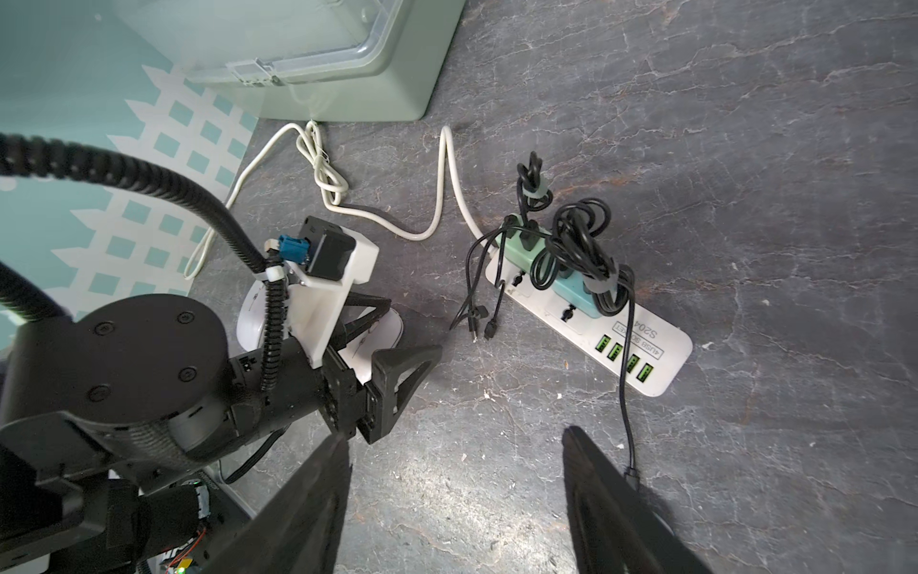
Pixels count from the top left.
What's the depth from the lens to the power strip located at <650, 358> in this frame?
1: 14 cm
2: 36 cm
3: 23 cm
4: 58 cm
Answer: 3
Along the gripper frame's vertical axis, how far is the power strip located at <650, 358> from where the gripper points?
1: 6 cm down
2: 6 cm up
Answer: 1
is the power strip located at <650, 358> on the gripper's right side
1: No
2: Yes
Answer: 2
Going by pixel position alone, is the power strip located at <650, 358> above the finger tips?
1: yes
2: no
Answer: 1
